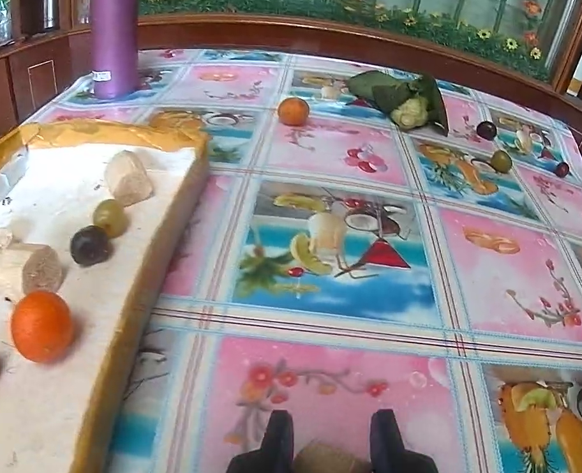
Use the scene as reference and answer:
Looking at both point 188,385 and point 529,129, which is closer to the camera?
point 188,385

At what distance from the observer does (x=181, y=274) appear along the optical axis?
0.226 meters

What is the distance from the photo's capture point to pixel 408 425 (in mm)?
163

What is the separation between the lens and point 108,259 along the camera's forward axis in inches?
8.96

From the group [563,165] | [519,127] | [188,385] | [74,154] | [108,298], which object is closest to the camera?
[188,385]

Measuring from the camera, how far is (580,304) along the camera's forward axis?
9.69 inches

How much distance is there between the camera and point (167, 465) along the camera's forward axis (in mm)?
139

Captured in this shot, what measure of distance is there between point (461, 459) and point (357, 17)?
1323 mm

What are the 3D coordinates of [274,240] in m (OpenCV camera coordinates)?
(-0.011, 0.002, 0.256)

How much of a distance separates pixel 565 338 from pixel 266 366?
20.4cm

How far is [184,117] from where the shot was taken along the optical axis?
0.402 m

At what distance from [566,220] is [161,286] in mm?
390

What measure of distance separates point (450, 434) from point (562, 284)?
0.186 metres

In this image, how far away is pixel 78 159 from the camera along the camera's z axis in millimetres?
297

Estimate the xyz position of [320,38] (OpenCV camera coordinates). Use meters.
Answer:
(0.079, -0.652, 1.162)

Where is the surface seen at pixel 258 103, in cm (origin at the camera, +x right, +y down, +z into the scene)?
(-4.0, -15.8, 44.5)

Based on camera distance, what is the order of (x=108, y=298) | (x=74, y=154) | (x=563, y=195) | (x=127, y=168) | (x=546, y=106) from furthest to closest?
(x=546, y=106), (x=563, y=195), (x=74, y=154), (x=127, y=168), (x=108, y=298)

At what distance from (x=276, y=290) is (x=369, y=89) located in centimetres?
35.6

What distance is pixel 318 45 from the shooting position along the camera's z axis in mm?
1178

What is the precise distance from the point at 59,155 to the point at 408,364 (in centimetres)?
31.5

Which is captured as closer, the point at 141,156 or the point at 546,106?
the point at 141,156

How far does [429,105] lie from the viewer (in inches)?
16.95

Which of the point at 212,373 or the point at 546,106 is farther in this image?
the point at 546,106
